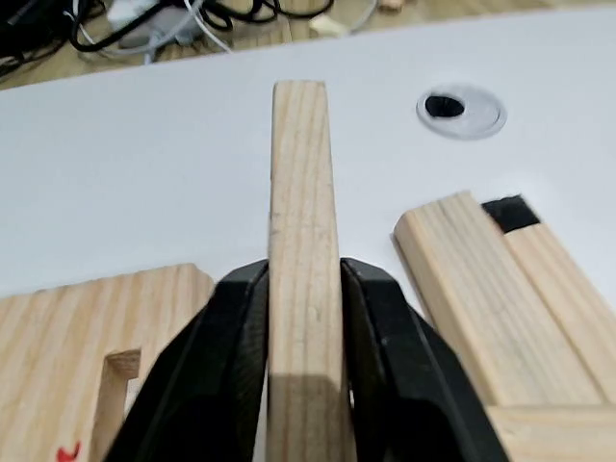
The camera's distance to the wooden bar seen at column 299, row 182 comes out to 4 in.
Taking depth into account, the wooden bar seen at column 299, row 182 and point column 388, row 137 are 5 in apart.
In this image, the depth of point column 433, row 132 is roughly 8 in.
Relative to the camera, point column 513, row 447 sits at a depth of 3 in.
Point column 388, row 137 lies at roughly 8 in from the camera.
From the viewpoint of this photo, point column 456, row 289 is 5 in away.
